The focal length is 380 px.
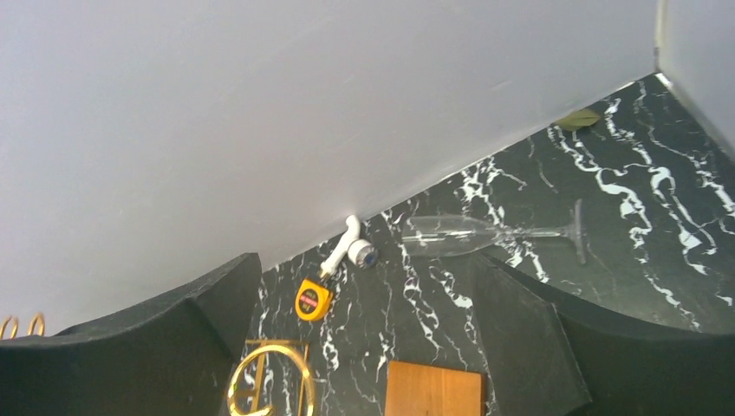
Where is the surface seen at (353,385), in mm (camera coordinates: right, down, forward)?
(-21, 244, 527)

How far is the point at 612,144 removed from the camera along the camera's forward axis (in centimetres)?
44.9

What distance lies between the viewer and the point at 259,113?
39.1 centimetres

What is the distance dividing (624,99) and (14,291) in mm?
897

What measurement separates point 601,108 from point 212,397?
20.78 inches

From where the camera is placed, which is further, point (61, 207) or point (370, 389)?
point (370, 389)

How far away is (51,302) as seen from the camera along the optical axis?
0.616 m

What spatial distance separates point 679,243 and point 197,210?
564 mm

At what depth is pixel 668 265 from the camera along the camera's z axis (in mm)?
384

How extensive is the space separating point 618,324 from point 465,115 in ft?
1.382

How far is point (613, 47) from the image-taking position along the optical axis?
411mm

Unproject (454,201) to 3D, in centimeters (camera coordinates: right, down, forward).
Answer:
(12.3, -1.5, 53.4)

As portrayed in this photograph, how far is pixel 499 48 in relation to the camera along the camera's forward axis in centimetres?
38.4

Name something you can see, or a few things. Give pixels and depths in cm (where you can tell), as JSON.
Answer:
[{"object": "clear glass", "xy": [485, 234]}, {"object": "tape measure", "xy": [312, 299], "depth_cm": 58.9}]

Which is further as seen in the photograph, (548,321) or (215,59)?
(215,59)

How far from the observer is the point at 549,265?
444 millimetres

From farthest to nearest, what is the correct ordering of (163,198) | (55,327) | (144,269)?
(55,327)
(144,269)
(163,198)

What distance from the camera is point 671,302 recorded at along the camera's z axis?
374mm
